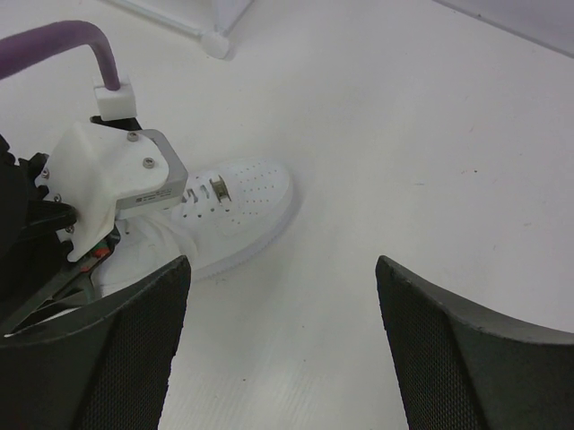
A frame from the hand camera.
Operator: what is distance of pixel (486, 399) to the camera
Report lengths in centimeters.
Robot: 6.6 centimeters
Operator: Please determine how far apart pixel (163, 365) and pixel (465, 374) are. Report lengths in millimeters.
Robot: 90 millimeters
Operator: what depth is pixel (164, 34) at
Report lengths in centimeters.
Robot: 47.5 centimeters
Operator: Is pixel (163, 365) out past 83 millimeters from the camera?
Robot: Yes
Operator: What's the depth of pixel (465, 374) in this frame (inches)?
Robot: 2.9 inches
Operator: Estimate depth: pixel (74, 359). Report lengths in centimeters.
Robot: 6.7 centimeters
